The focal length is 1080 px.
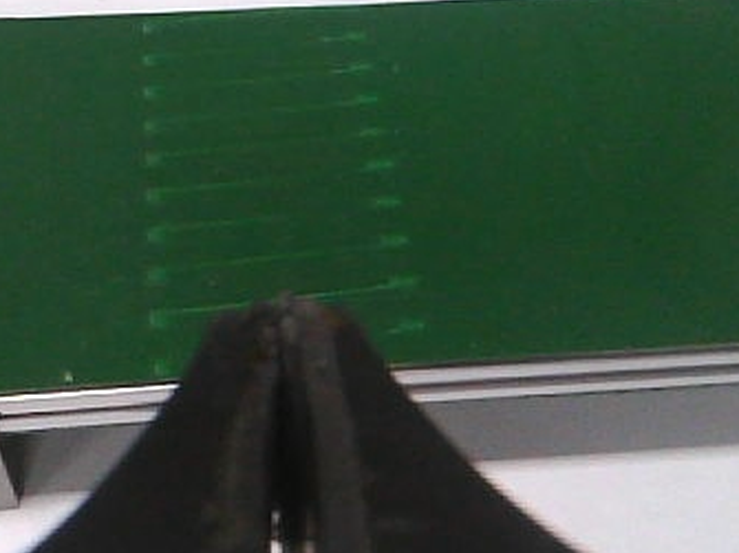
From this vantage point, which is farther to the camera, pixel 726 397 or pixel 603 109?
pixel 726 397

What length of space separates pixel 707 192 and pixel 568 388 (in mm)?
82

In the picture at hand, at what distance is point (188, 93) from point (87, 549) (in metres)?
0.300

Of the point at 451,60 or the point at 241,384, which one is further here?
the point at 451,60

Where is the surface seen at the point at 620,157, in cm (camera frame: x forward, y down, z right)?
(36.0, -3.9, 8.2)

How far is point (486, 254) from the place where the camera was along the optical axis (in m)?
0.335

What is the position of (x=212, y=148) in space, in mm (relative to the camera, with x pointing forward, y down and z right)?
(348, -41, -51)

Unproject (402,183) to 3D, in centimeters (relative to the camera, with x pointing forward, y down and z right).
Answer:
(34.7, -3.0, 1.1)

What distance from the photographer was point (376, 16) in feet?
1.268

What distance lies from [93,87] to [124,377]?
0.110 metres

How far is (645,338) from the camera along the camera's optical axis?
1.063 feet

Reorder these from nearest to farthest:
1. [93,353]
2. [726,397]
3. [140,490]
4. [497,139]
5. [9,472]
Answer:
[140,490]
[93,353]
[9,472]
[497,139]
[726,397]

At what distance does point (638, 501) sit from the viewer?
374 mm

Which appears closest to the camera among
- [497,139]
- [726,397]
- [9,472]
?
[9,472]

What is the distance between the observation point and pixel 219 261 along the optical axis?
32.5cm

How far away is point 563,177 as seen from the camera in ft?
1.160

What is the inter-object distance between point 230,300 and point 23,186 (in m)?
0.078

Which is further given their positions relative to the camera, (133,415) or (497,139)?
(497,139)

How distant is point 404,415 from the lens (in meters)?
0.094

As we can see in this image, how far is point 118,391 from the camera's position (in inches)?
11.83

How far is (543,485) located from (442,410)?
4.0cm

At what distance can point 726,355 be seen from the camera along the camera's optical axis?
0.327 metres

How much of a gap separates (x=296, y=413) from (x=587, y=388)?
0.237 m
